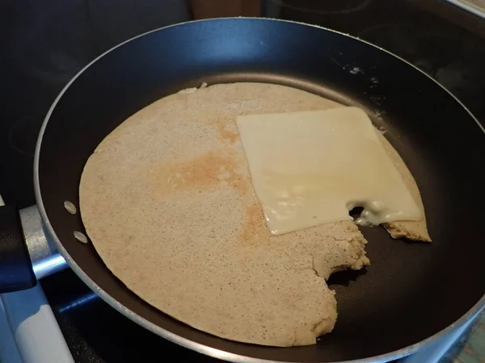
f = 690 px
| the cheese slice at (322, 170) grasp width | 0.074 metres |
| distance from camera to the cheese slice at (322, 170) | 0.400 metres |
| spatial distance the cheese slice at (322, 170) to the crepe at (212, 221) | 0.072 metres |
| viewer distance to the crepe | 0.377 metres |
